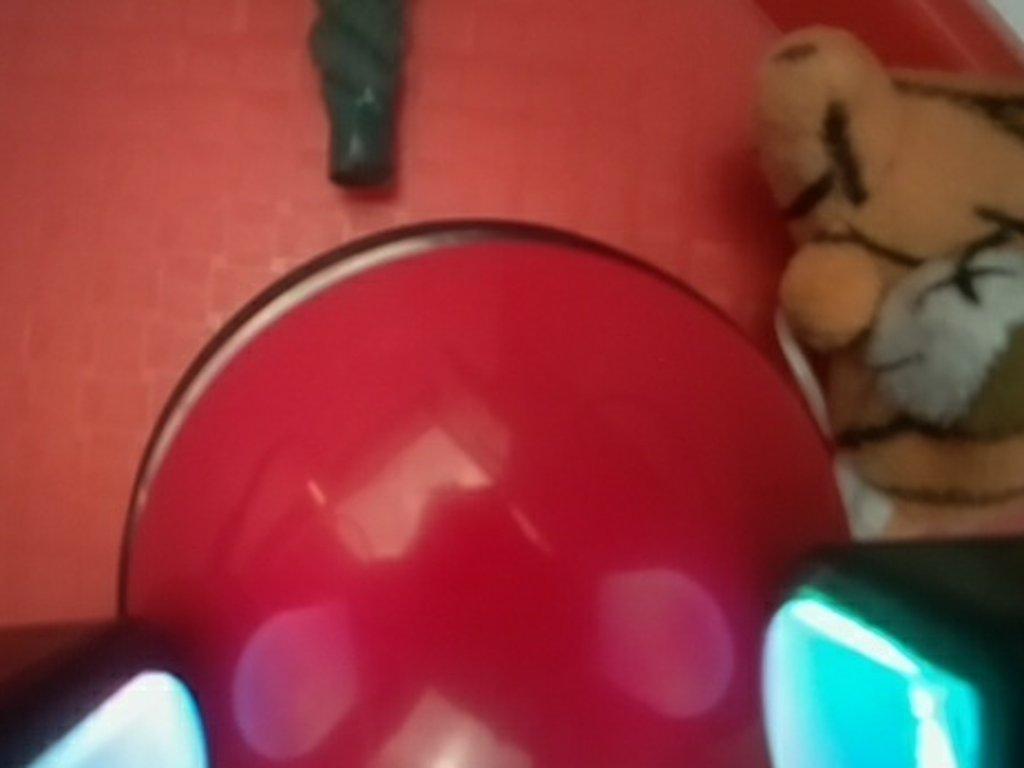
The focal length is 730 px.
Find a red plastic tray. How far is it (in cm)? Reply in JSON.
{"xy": [67, 129], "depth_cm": 10.1}
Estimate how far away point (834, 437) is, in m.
0.09
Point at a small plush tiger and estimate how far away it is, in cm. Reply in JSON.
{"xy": [976, 255], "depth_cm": 7.6}
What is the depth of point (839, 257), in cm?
8.4
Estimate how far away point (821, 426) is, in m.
0.09
